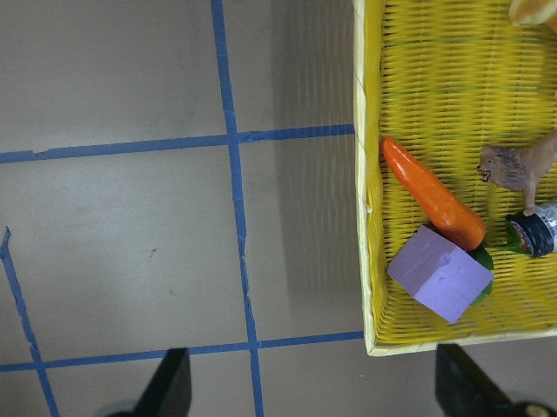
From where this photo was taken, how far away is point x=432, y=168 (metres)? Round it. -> about 0.39 m
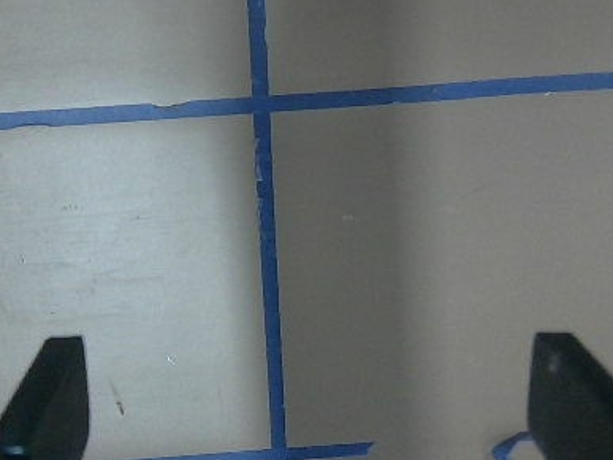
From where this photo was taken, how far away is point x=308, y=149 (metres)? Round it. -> about 0.43 m
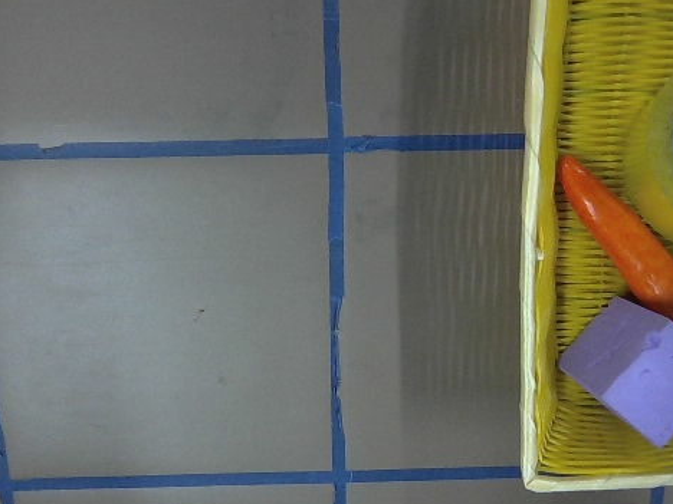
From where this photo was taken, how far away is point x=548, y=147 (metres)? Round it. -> about 0.39 m
